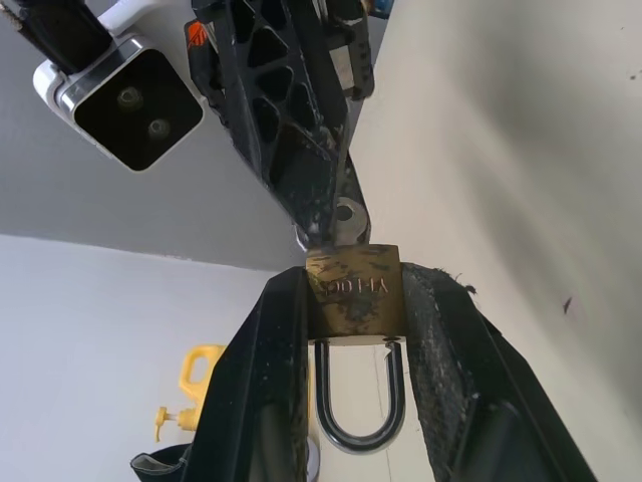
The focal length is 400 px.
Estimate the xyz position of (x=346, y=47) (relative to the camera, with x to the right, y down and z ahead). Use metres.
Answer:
(0.009, -0.070, 0.140)

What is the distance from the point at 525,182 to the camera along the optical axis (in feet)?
0.689

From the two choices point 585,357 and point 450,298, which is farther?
point 585,357

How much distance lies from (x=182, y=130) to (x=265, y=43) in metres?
0.068

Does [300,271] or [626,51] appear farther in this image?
[626,51]

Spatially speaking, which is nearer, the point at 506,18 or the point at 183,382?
the point at 506,18

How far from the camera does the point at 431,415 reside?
0.072m

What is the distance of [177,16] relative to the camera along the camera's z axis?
0.456 ft

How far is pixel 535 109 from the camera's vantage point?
0.687ft

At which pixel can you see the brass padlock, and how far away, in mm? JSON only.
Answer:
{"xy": [353, 304], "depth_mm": 92}

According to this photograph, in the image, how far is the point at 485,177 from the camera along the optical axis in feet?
0.816

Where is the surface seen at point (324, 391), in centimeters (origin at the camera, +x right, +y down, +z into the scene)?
(0.1, 3.6, 9.7)

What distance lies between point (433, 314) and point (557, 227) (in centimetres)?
14.2

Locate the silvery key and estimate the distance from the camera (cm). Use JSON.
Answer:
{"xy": [345, 214], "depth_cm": 10.6}

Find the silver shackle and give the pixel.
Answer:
[355, 402]

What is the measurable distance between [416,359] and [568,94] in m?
0.172

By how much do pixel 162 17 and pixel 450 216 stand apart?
8.61 inches

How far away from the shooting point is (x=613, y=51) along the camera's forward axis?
165 millimetres

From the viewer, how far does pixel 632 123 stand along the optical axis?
0.152 meters

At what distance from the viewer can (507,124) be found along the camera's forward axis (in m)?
0.233
